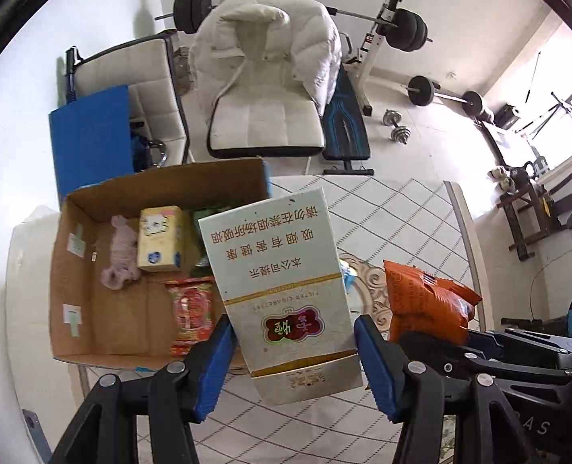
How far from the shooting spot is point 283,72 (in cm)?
90.8

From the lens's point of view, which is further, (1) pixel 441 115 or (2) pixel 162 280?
(1) pixel 441 115

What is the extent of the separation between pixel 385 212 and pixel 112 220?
0.511m

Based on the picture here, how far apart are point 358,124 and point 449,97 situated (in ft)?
4.846

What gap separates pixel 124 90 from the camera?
1.814 ft

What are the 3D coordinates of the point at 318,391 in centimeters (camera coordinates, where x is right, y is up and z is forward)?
(1.6, -8.1, 10.6)

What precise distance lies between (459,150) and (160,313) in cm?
221.5

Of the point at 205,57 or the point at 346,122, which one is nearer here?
the point at 205,57

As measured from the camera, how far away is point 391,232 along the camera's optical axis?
445mm

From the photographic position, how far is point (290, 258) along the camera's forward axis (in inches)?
3.99

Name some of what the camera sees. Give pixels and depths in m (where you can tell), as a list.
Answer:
- red snack packet (192, 314): 0.324 m
- weight bench (345, 121): 1.312 m
- white cigarette carton (281, 286): 0.103 m
- blue board (91, 141)
- open cardboard box (91, 302): 0.315 m
- yellow tissue pack (160, 238): 0.347 m

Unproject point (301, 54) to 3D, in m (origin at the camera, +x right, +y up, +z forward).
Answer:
(0.052, 0.710, 0.792)

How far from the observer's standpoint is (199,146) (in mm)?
1315

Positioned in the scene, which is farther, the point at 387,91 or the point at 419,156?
the point at 387,91

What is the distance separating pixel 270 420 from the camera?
1.013 ft

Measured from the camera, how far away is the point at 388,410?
0.058 metres

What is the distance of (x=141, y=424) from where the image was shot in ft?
0.893

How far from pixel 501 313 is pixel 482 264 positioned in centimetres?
133.4
